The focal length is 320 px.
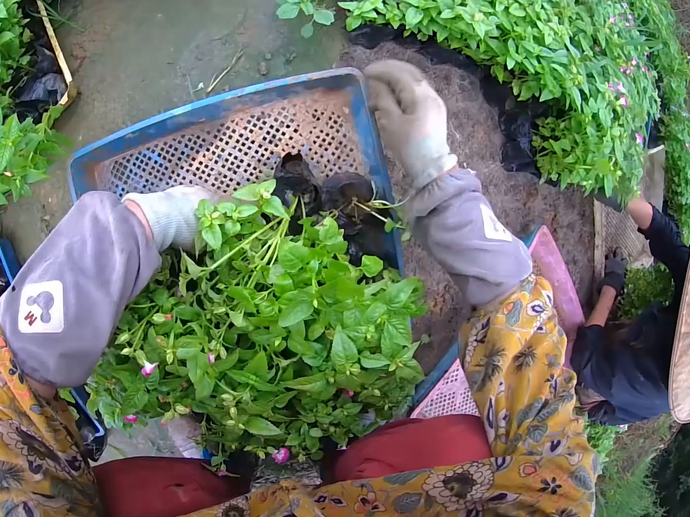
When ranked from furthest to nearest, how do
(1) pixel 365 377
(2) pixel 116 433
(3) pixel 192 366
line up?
(2) pixel 116 433
(1) pixel 365 377
(3) pixel 192 366

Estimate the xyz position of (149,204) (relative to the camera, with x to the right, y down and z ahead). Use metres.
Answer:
(-0.166, -0.045, 0.231)

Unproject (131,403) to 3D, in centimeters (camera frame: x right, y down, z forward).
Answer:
(-18.8, 13.9, 21.8)

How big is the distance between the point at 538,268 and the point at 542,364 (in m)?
0.438

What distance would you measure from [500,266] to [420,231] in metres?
0.100

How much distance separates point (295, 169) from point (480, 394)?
31.4 centimetres

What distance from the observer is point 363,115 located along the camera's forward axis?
365 millimetres

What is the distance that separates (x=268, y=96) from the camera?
1.131 ft

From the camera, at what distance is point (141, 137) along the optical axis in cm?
32.7

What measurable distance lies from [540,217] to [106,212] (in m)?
0.716

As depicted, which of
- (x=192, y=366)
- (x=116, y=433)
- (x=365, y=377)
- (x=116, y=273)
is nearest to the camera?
(x=116, y=273)

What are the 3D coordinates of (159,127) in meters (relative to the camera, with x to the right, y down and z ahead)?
(-0.229, -0.163, 0.321)

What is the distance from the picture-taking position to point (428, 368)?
1.889 feet

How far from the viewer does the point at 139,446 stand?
475 millimetres

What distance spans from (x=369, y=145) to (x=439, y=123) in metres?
0.111

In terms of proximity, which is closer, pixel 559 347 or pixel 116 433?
pixel 559 347

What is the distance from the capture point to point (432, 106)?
282mm

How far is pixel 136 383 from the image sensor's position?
0.732 feet

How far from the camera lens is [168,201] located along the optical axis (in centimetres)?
24.9

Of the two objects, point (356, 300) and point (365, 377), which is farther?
point (365, 377)

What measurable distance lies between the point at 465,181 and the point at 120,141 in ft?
1.387

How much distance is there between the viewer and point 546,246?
0.540 meters

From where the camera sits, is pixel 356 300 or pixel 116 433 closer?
pixel 356 300
